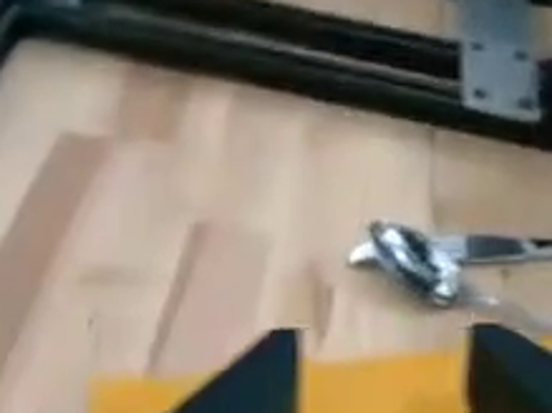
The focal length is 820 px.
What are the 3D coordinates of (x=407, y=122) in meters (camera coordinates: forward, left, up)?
(0.520, -0.084, 0.054)

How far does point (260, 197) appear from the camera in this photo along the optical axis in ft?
1.49

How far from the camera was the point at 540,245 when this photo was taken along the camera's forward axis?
1.488ft

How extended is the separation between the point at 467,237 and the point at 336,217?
74 millimetres

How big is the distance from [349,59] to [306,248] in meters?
0.17

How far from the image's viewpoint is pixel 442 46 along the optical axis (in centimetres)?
55.4

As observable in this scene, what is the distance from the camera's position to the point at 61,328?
375 millimetres

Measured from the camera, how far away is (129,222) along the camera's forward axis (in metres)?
0.43

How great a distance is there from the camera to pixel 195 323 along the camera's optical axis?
0.39 m

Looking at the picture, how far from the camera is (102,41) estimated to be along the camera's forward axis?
522 mm

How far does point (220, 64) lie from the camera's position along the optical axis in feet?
1.71

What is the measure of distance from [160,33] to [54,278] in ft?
0.64

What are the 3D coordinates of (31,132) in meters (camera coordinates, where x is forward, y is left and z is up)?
(0.464, 0.136, 0.041)

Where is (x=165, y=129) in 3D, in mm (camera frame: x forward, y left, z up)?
(483, 64, 45)

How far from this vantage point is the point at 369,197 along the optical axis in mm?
466

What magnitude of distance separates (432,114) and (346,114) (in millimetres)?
54

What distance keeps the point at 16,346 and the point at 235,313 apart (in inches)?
3.96

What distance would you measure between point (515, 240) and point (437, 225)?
0.04m
